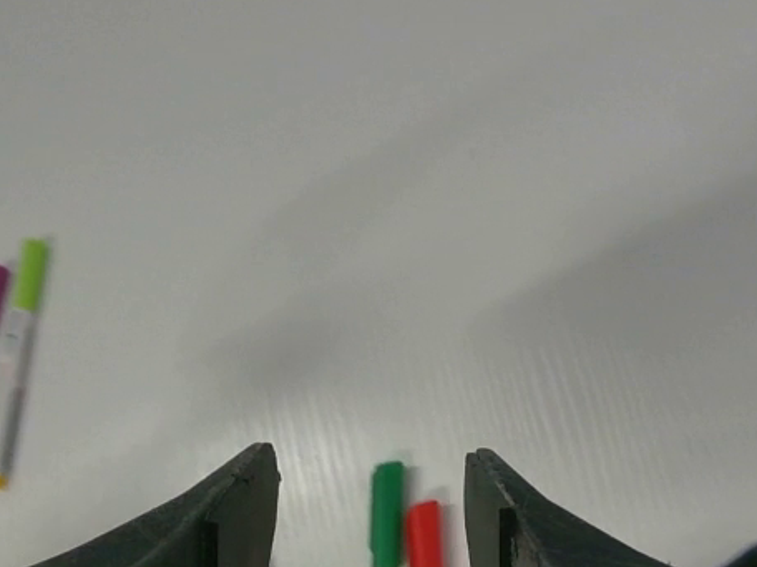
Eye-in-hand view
If y coordinates were measured upward from the bottom edge of the photo, which of the red cap at (425, 518) or the green cap at (35, 249) would have the smaller y?
Answer: the red cap
Suppose the green cap at (35, 249) and the red cap at (425, 518) were shifted, keeping their distances from the camera, so it looked straight through both. Which would be in front, the green cap at (35, 249) or the red cap at (425, 518)?
Answer: the red cap
If a robot misplaced the green cap at (35, 249) onto the red cap at (425, 518)'s location, which direction in the image fixes it, left or right?
Answer: left
If this photo were mirrored horizontally, would the red cap at (425, 518) appear to the right or left of the green cap at (35, 249)?
Answer: left
